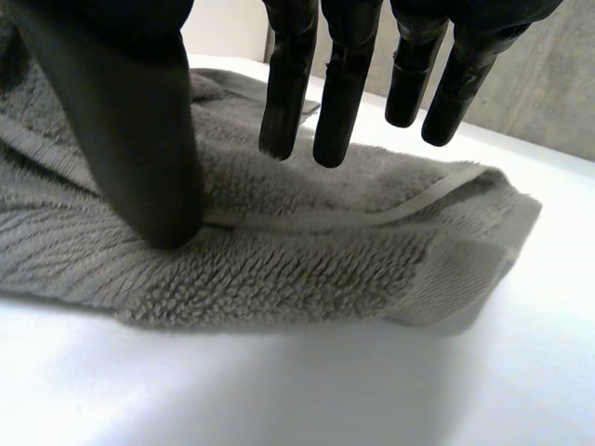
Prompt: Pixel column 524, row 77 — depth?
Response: 53.9 cm.

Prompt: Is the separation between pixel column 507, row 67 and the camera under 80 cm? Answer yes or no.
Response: yes

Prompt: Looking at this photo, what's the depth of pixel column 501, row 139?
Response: It's 51.9 cm away.

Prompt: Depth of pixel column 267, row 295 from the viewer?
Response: Approximately 12.7 cm.

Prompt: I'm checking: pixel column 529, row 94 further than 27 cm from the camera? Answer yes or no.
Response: yes

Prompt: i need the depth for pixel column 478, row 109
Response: About 59.1 cm.

